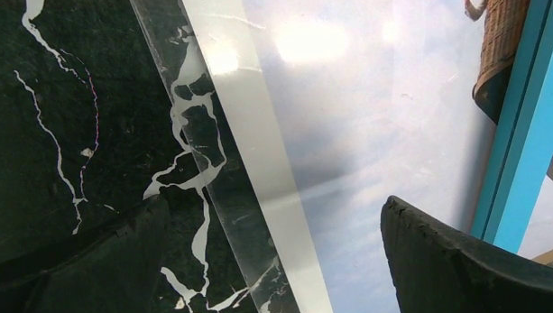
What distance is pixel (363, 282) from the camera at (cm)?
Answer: 21 centimeters.
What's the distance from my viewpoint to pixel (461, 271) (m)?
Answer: 0.08 meters.
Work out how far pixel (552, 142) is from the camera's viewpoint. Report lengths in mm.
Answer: 165 millimeters.
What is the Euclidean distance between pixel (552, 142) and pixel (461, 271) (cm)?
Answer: 12 centimeters.
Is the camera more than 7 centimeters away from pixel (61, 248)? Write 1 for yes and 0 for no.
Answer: 1
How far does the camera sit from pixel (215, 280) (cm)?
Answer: 18 centimeters.
